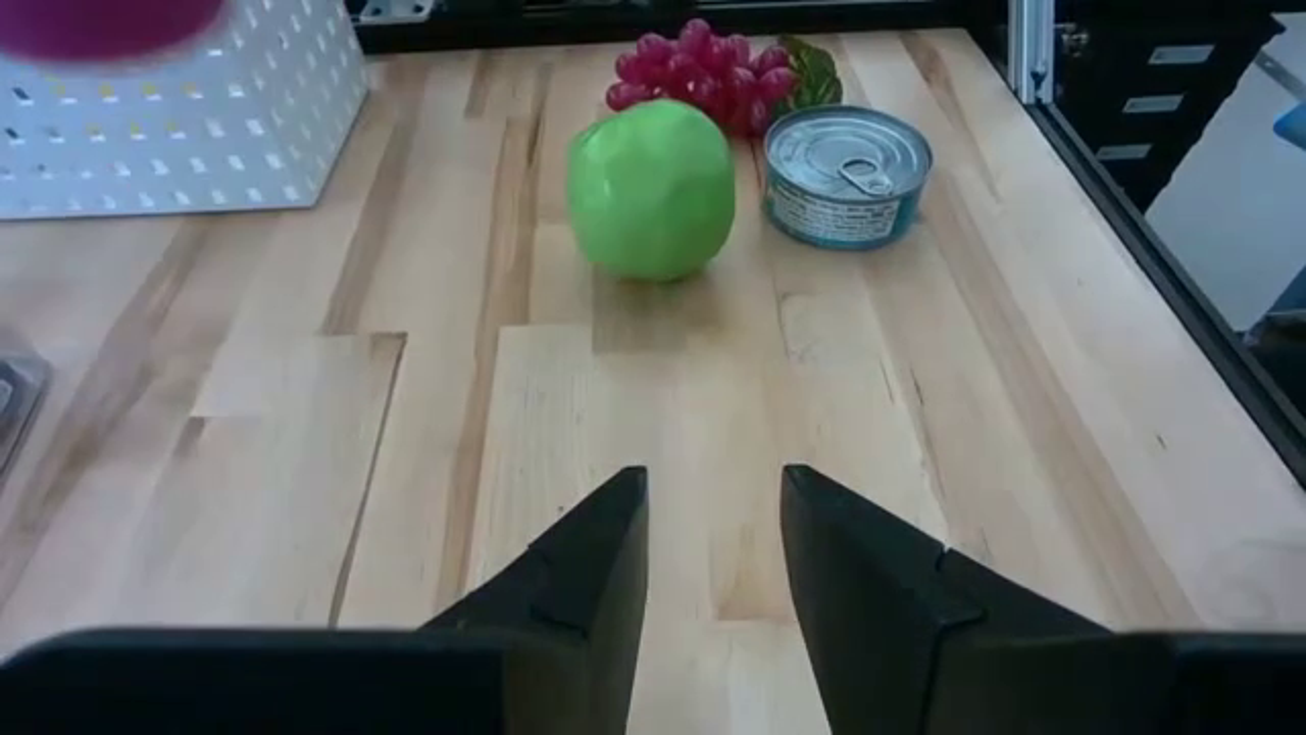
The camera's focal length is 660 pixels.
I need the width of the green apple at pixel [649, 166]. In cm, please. 7.3
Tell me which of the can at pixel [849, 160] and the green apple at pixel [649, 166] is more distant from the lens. can
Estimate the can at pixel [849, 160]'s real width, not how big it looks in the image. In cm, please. 7.7
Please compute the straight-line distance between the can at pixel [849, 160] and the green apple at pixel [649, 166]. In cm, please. 12.4
